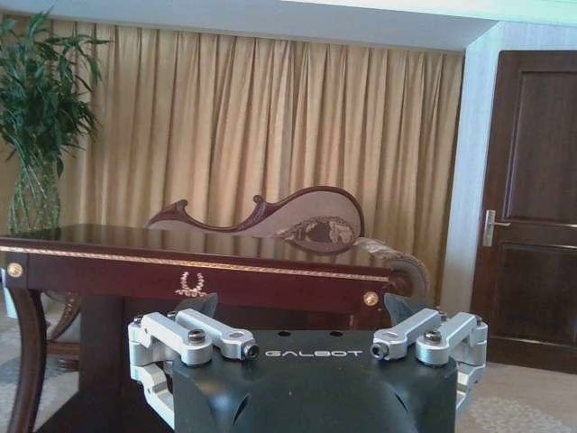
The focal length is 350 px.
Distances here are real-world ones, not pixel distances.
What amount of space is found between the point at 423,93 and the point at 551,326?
6.860 feet

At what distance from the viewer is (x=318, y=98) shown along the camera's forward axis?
123.78 inches

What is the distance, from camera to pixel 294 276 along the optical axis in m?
1.05

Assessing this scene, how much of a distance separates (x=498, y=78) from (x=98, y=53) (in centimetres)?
315.2

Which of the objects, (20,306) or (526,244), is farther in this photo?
(526,244)

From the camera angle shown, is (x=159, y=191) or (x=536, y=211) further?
(x=159, y=191)

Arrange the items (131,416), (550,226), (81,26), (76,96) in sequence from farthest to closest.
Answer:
(81,26) > (76,96) > (550,226) > (131,416)

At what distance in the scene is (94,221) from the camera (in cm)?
312.3

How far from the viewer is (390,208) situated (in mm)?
3245

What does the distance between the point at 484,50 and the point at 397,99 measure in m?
0.80

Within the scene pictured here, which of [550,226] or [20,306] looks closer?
[20,306]

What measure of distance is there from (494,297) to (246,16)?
263.2cm

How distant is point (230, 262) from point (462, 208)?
2.17 metres

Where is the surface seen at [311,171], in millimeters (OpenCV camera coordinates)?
(240, -423, 3179)

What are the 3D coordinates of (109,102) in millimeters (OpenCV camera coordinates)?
(-1547, -1029, 3094)

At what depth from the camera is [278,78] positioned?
3108mm

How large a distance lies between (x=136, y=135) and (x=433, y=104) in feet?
8.78

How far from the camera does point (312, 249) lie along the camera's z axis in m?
1.28

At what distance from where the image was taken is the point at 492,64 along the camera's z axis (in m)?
2.36

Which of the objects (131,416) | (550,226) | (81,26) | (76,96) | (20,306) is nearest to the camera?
(20,306)

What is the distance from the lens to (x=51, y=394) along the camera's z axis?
5.623 feet

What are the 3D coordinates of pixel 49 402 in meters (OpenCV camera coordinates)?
(-1.117, 0.872, 1.657)

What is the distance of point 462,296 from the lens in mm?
2513
